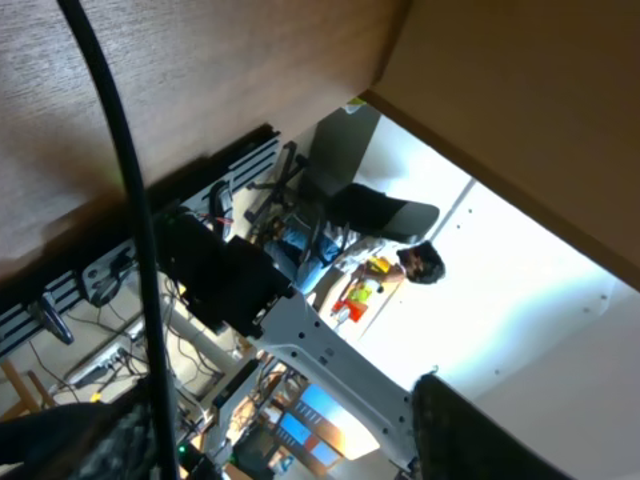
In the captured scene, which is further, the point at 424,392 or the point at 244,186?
the point at 244,186

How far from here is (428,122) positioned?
0.80 m

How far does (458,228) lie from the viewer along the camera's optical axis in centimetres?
289.6

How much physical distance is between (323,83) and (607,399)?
3009 mm

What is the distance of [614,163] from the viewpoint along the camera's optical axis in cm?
66.1

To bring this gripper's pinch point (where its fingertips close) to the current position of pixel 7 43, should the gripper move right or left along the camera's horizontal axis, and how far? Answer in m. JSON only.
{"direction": "left", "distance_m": 0.172}

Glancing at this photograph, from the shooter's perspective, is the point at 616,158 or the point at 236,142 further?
the point at 616,158

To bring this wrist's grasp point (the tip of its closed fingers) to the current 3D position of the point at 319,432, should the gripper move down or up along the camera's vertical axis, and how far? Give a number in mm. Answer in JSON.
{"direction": "down", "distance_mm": 969}

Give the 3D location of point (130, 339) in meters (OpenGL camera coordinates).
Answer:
(-1.060, -0.553, -2.366)

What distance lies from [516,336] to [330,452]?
5.217ft

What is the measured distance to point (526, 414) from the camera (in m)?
3.17

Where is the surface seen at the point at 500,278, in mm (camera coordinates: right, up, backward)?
(1200, -253, -2923)

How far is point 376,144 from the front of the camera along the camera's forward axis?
290.1 centimetres

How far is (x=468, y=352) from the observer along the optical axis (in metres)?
3.33

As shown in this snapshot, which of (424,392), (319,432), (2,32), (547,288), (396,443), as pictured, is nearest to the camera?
(424,392)

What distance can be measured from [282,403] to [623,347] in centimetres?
204.0

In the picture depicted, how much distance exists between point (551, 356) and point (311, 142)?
2170 mm

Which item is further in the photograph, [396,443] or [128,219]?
[128,219]

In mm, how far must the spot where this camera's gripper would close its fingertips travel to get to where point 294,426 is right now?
2441

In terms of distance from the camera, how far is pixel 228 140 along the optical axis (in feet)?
1.63

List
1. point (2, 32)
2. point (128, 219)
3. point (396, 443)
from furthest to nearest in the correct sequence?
point (128, 219) → point (396, 443) → point (2, 32)

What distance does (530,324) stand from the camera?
116.01 inches

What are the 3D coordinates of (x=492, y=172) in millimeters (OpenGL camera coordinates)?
(303, 119, -773)

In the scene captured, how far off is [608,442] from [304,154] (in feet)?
8.73

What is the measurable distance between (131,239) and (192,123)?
12.8 cm

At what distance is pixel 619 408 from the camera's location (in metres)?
2.68

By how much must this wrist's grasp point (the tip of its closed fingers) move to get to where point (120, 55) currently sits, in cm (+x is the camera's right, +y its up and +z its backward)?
(-13.9, 16.6, -20.8)
